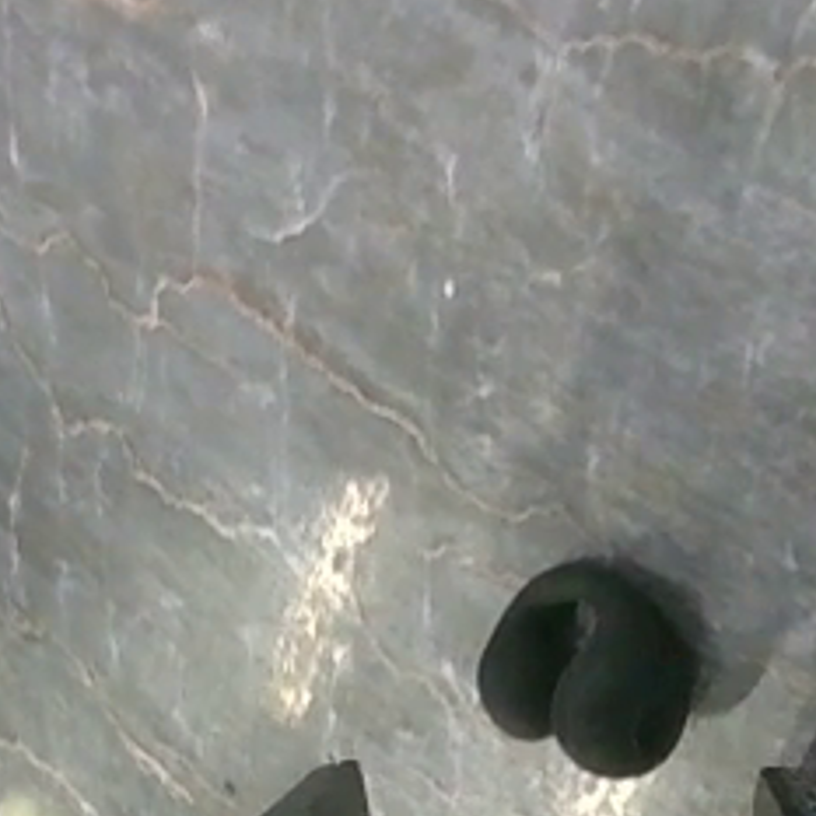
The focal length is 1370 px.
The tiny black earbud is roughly 1.0 inches across.
